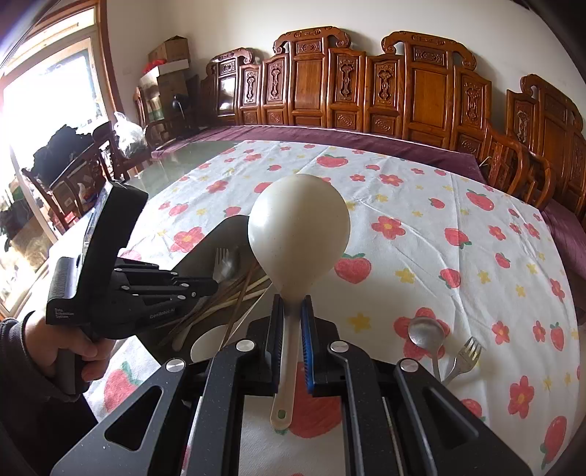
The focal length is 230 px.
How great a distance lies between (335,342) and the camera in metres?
0.080

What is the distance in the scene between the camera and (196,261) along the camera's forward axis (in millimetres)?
271

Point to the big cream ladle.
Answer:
(299,227)

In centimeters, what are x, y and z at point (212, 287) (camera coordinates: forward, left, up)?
(23.3, 8.7, -4.4)

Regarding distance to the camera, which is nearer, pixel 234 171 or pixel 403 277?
pixel 403 277

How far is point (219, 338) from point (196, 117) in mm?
1959

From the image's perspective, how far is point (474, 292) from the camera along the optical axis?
0.742 feet

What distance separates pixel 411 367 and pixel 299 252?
0.235 ft

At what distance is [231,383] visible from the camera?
5.9cm

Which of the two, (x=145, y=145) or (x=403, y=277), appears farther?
(x=145, y=145)

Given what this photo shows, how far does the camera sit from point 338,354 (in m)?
0.074

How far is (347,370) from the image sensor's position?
6.6cm

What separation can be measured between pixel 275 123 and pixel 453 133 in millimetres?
1084

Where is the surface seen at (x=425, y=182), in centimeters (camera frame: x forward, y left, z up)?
(43.0, -30.0, 14.6)

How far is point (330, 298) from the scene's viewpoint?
25.7 cm

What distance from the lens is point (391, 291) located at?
0.825 ft

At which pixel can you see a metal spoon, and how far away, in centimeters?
[427, 335], 20.1 centimeters

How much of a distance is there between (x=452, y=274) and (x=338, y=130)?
3.553 ft

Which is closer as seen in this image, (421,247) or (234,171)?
(421,247)
